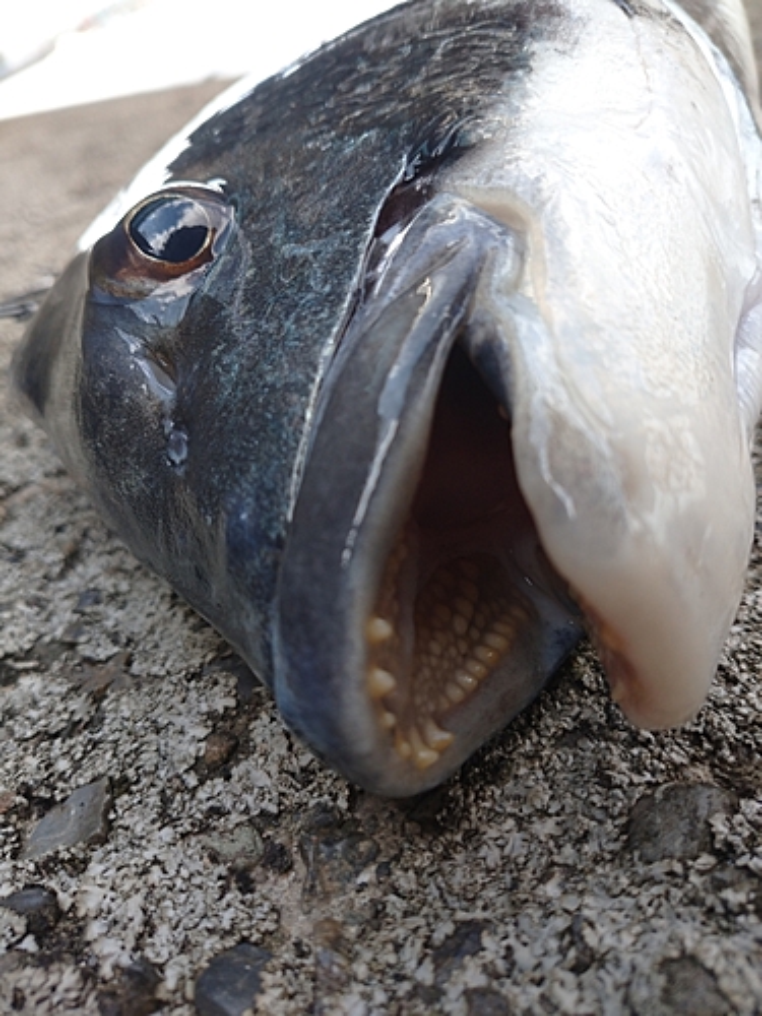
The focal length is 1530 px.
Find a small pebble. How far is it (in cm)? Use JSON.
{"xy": [72, 821], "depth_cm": 17.0}
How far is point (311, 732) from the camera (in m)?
0.139
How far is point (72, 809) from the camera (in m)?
0.172
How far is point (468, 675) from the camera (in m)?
0.148
